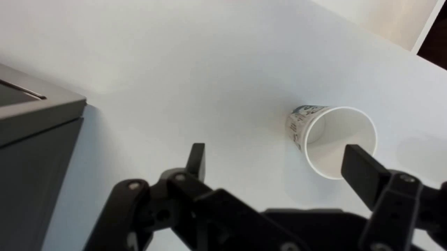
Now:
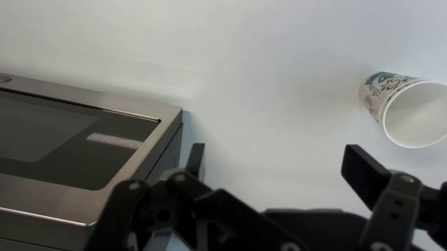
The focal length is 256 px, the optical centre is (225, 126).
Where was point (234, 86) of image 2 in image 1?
[156, 88]
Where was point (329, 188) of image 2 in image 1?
hidden
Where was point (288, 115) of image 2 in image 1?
[211, 133]
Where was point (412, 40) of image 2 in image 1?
[337, 80]
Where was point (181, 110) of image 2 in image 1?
[82, 100]
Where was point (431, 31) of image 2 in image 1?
[352, 76]
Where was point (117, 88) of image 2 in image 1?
[5, 59]
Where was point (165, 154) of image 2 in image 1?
[35, 141]
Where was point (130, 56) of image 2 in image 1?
[33, 24]
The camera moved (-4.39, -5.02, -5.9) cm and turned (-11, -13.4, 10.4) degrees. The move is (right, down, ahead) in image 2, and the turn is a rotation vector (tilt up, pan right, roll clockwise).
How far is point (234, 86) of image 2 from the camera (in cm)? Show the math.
In image 1: (156, 88)
Lens distortion: small
With the camera's turn undone = (156, 88) rotated by (11, 13.4, -10.4) degrees = (206, 46)
Disparity in y = 46 - 86 = -40 px
Pixels from centre = 46 - 126 = -80 px
Depth = (focal length * move down - pixels from centre * move ahead) / disparity = (256 * (-5.02) - (-80) * (-5.9)) / (-40) = (-1285.12 - 472) / (-40) = -1757.12 / (-40) = 43.9 cm
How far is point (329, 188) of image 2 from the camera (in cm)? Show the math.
In image 1: hidden, so can't triangulate
Estimated depth: about 50.5 cm
